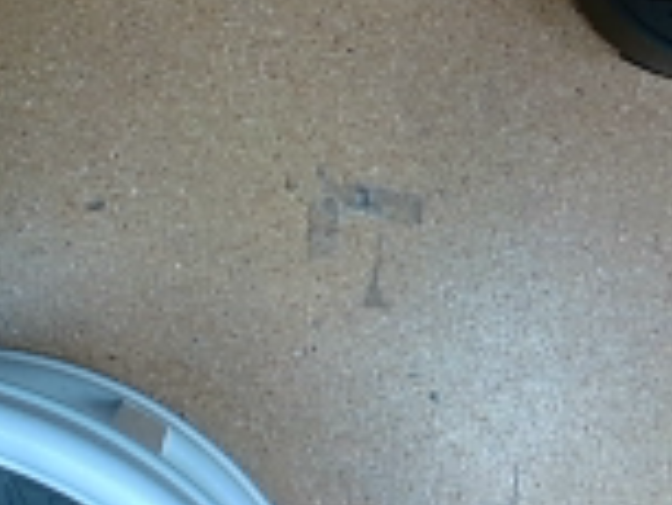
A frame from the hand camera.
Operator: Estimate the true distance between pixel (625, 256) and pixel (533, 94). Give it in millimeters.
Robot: I get 73 mm.
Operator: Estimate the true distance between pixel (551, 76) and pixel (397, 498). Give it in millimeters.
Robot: I get 175 mm.
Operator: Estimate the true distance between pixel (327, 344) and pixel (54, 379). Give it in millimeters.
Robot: I get 107 mm.
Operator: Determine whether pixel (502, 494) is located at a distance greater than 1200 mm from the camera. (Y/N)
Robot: N
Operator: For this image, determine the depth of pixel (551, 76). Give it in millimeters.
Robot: Depth: 536 mm.
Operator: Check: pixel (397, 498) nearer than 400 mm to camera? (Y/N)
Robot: N
